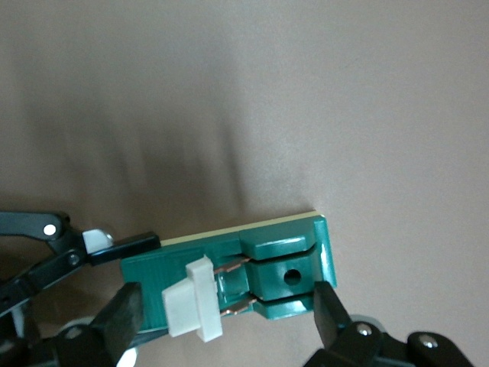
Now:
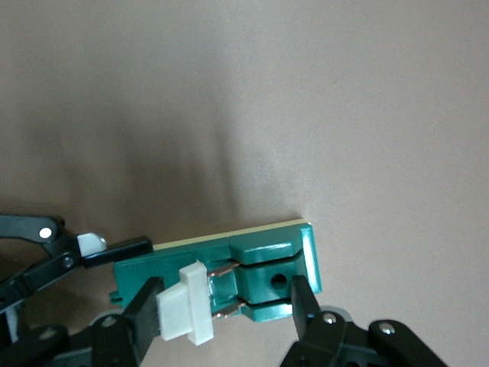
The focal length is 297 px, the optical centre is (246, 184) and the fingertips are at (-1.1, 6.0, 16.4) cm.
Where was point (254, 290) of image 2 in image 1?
[267, 286]
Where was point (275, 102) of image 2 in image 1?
[284, 89]
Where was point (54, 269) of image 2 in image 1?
[60, 267]
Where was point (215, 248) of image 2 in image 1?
[225, 243]
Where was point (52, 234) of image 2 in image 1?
[56, 231]
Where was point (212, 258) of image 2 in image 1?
[222, 254]
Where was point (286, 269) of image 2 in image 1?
[300, 264]
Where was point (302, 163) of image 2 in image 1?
[313, 153]
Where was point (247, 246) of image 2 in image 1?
[259, 241]
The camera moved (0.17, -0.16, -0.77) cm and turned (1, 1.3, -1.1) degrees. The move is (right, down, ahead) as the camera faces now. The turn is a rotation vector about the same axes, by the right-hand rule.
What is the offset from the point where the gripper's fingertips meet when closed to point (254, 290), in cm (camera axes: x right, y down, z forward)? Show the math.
Same point in image 1: (267, 286)
Lens distortion: small
Corrected for the turn = (267, 286) rotated by (-1, -1.3, 1.1) degrees = (258, 292)
Shift in x = 258 − 254 = 4 px, too small to triangulate
Depth ≈ 15.7 cm
Right of the camera = (x − centre x) × depth ÷ focal length = (254 − 246) × 15.7 ÷ 297 = 0.4 cm
Down from the camera = (y − centre y) × depth ÷ focal length = (290 − 184) × 15.7 ÷ 297 = 5.6 cm
Offset = (right, down, depth) − fingertips = (0.4, 5.6, 15.7) − (-1.1, 6.0, 16.4) = (1.5, -0.4, -0.7) cm
Would closing now pinch that exact spot? yes
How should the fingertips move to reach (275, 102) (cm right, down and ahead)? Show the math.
Same point in image 1: (284, 89)
Lens distortion: small
Corrected for the turn = (284, 89) rotated by (-1, -1.3, 1.1) degrees = (279, 96)
Shift in y = 96 − 102 = -6 px, too small to triangulate
Depth ≈ 19.8 cm
Right of the camera = (x − centre x) × depth ÷ focal length = (275 − 246) × 19.8 ÷ 297 = 1.9 cm
Down from the camera = (y − centre y) × depth ÷ focal length = (102 − 184) × 19.8 ÷ 297 = -5.5 cm
Offset = (right, down, depth) − fingertips = (1.9, -5.5, 19.8) − (-1.1, 6.0, 16.4) = (3.0, -11.5, 3.4) cm
Would closing now pinch that exact spot? no
